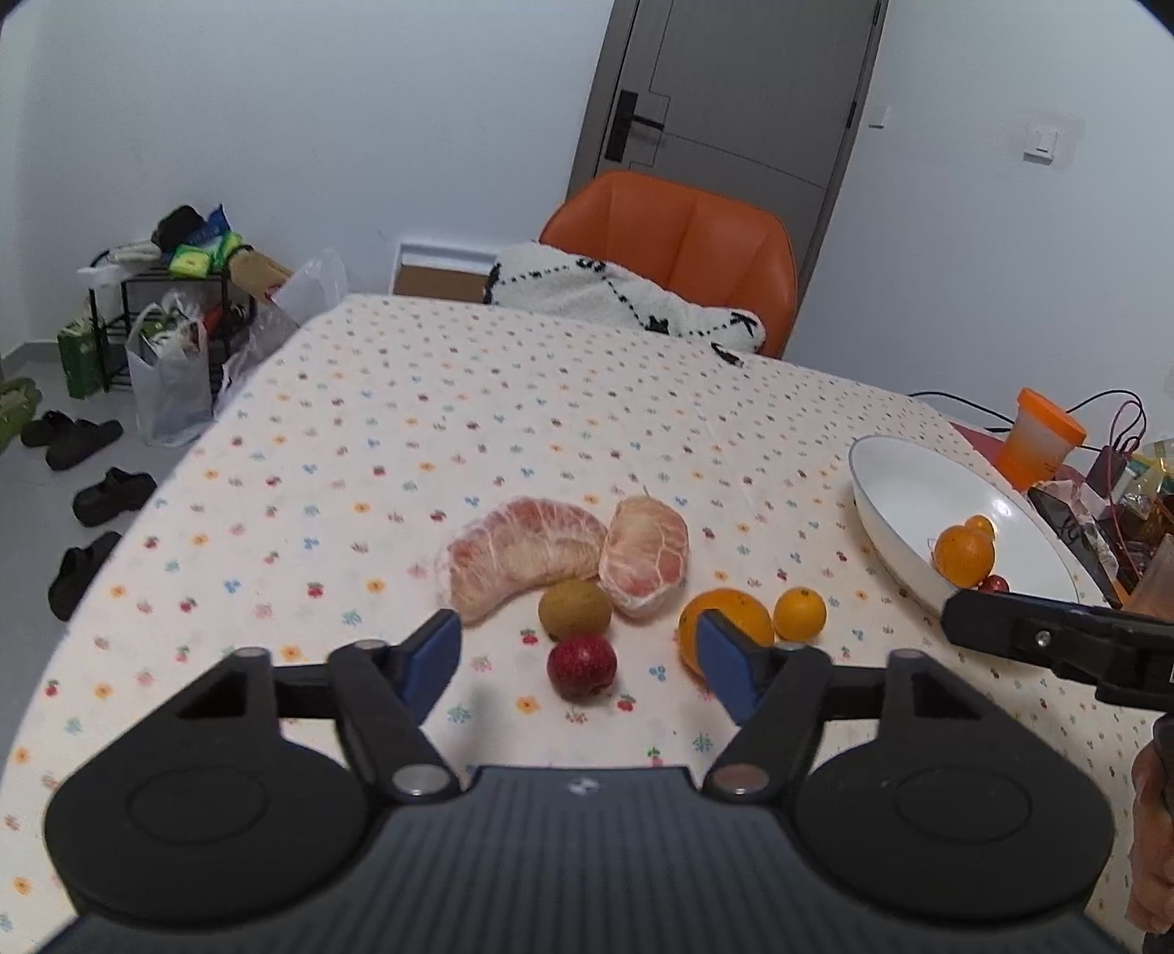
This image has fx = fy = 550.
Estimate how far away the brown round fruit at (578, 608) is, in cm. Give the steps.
Actual size ~ 2.8 cm
Edge pixels: (538, 614), (610, 604)
Apparent size = sqrt((610 - 538)**2 + (614 - 604)**2) = 73 px
Distance from the camera = focal length * actual size / apparent size = 550 * 2.8 / 73 = 21.1 cm
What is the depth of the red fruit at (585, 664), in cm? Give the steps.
Actual size ~ 2.4 cm
Edge pixels: (549, 676), (614, 655)
Apparent size = sqrt((614 - 549)**2 + (676 - 655)**2) = 68 px
Distance from the camera = focal length * actual size / apparent size = 550 * 2.4 / 68 = 19.4 cm
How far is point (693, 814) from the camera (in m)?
0.053
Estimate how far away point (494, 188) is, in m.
1.482
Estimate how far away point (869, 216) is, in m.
1.380
